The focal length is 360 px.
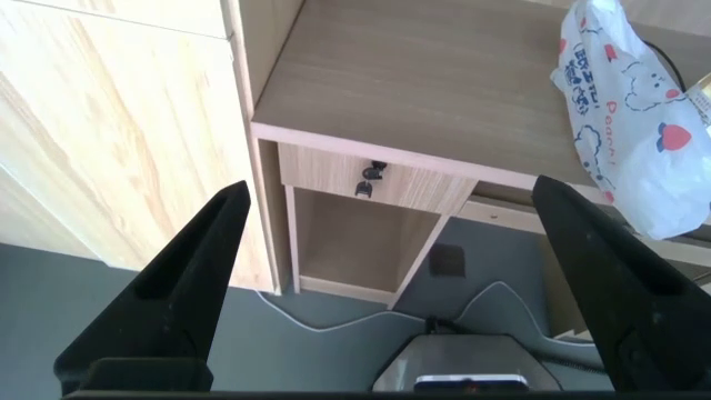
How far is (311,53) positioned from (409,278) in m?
0.542

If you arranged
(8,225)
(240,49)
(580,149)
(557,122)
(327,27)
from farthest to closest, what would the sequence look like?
(8,225)
(327,27)
(557,122)
(580,149)
(240,49)

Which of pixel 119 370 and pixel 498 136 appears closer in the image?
pixel 119 370

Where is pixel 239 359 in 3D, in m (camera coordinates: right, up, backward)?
(-0.311, -0.408, -0.958)

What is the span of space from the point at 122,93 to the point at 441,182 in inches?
17.08

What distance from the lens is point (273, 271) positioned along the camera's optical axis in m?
0.872

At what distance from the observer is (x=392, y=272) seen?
101.2 cm

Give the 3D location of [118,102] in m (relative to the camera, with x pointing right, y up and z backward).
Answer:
(-0.304, 0.131, -0.459)

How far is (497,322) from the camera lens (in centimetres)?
109.6

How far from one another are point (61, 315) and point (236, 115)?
91.5 cm

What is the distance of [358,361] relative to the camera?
3.256ft

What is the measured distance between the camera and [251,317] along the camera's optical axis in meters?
1.017

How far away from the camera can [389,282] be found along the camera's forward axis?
0.995 metres

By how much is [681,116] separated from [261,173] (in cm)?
51.1

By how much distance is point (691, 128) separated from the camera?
36.3cm

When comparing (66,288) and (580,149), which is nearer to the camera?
(580,149)

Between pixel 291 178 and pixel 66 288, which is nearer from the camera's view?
pixel 291 178

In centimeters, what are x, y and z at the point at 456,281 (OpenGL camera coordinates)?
(31.3, -24.1, -115.0)

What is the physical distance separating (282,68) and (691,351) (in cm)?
53.4

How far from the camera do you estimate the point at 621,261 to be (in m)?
0.086

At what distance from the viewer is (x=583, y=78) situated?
1.590ft

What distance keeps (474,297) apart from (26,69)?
1.128 meters

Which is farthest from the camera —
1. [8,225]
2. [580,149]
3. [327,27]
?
[8,225]
